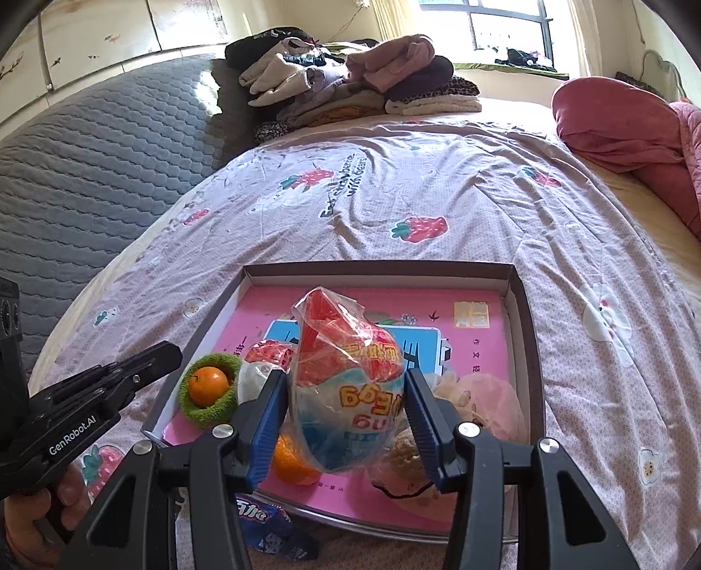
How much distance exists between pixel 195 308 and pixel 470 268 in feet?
1.055

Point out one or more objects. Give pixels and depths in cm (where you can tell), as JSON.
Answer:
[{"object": "grey quilted mattress", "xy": [87, 165]}, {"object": "shallow brown cardboard box tray", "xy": [524, 312], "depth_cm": 19.6}, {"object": "small orange mandarin", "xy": [207, 385], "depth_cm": 20.5}, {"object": "blue printed wrapper", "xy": [266, 529]}]

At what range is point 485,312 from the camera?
9.11 inches

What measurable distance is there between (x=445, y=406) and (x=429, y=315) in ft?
0.529

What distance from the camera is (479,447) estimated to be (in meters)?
0.064

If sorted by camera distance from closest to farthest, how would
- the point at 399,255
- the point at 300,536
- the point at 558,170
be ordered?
the point at 300,536 < the point at 399,255 < the point at 558,170

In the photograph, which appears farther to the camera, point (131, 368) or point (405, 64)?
point (405, 64)

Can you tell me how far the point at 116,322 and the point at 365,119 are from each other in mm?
1026

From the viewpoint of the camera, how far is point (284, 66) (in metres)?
0.910

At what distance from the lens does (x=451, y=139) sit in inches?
22.24

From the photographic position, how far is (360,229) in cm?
37.8

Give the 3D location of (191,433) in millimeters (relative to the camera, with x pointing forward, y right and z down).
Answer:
(198, -143, 130)

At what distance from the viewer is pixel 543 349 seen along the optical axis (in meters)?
0.192

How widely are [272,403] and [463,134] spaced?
724mm

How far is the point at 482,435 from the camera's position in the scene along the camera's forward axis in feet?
0.226

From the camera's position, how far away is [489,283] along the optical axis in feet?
0.804

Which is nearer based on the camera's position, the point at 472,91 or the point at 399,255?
the point at 399,255

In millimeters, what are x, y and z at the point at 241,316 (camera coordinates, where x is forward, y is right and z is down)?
(300, -122, 35)
